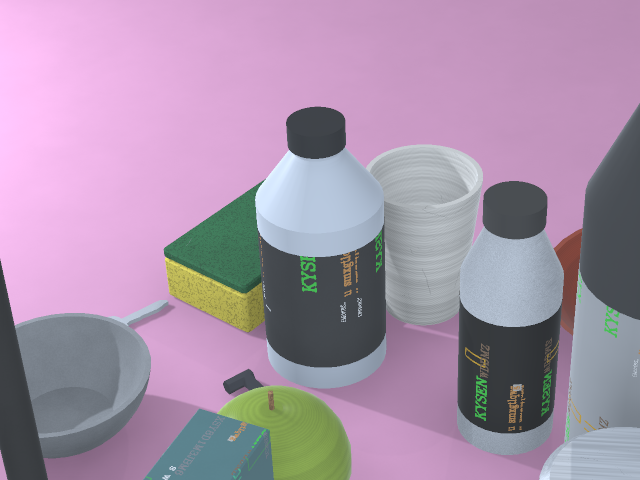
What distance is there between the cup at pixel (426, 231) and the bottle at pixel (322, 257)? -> The distance is about 7.3 cm.
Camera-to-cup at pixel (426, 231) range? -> Roughly 74.7 cm.
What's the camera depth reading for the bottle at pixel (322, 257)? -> Approximately 70.3 cm.
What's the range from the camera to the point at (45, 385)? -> Depth: 75.6 cm.
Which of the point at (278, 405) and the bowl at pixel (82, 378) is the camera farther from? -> The farther one is the bowl at pixel (82, 378).
